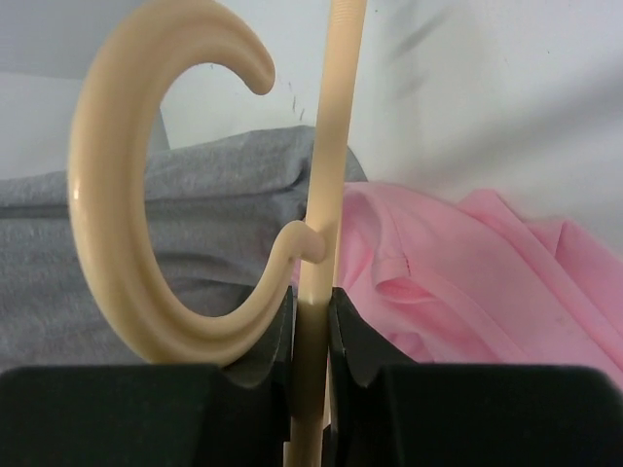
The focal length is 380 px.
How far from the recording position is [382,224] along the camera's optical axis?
0.272 metres

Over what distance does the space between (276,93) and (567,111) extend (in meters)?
0.297

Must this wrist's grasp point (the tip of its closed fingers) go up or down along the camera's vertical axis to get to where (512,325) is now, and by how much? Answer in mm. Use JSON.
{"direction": "down", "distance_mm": 32}

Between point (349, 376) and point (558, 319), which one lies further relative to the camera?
point (558, 319)

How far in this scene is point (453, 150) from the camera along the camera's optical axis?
0.286 meters

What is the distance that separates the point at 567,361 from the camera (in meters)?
0.215

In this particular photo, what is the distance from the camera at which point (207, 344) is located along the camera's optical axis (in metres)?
0.067

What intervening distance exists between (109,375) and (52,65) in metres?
0.869

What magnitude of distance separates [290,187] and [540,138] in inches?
9.08

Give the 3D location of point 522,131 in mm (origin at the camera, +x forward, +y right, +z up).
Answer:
(248, 133, 70)

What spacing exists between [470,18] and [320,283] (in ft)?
0.788

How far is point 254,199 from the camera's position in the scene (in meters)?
0.400

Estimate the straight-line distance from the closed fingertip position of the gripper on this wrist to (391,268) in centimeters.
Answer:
12.6

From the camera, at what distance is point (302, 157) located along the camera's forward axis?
378 mm

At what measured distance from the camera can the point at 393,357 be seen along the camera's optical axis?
79 millimetres

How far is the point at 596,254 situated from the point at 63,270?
0.366m

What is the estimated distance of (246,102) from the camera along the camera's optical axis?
479mm

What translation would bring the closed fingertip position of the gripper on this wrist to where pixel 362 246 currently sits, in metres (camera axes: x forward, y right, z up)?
(0.183, 0.041, 0.014)

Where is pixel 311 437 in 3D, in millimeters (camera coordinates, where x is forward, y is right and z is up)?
(103, -2, -54)

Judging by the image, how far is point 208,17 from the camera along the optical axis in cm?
6.5

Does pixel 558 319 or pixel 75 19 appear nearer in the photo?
pixel 558 319

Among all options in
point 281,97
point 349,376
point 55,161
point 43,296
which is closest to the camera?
point 349,376

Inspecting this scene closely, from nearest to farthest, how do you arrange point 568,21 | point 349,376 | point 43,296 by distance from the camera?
point 349,376 → point 568,21 → point 43,296

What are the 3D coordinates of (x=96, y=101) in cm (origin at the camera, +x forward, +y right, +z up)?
(4.7, -2.7, 1.7)

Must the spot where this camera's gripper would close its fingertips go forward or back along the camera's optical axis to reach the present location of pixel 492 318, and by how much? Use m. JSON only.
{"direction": "forward", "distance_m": 0.090}

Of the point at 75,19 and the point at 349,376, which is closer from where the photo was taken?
the point at 349,376

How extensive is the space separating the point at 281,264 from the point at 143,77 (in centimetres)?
5.8
